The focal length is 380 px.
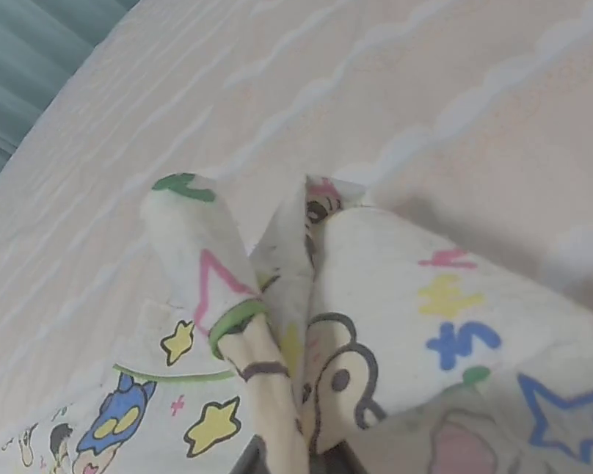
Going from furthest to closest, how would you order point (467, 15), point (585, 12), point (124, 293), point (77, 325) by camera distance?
point (77, 325) → point (124, 293) → point (467, 15) → point (585, 12)

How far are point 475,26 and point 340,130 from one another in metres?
0.086

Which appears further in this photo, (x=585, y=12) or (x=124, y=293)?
(x=124, y=293)

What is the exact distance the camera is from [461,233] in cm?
12.6

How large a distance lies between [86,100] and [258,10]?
50.4 centimetres

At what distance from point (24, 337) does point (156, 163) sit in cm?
23.6

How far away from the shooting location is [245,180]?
210 millimetres

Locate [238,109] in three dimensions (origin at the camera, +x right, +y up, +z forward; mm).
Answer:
(-40, 87, 251)

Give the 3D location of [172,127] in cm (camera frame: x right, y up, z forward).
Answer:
(-10.6, 9.3, 30.8)

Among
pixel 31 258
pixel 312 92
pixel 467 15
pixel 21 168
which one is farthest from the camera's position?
pixel 21 168

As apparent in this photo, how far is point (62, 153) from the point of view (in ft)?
1.863

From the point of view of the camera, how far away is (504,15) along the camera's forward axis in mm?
155

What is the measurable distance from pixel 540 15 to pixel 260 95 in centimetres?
17.0

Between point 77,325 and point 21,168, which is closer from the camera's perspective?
point 77,325

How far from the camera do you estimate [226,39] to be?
0.327 m

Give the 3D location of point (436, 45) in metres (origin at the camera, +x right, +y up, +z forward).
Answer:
(0.070, 0.095, 0.172)

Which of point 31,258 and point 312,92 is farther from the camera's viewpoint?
point 31,258

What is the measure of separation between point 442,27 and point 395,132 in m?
0.071

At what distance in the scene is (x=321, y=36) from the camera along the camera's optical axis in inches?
9.16

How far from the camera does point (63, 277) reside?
0.323 metres

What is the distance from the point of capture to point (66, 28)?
116.4cm

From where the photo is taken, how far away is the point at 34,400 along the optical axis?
265 mm

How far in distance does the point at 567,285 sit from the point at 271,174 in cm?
14.4
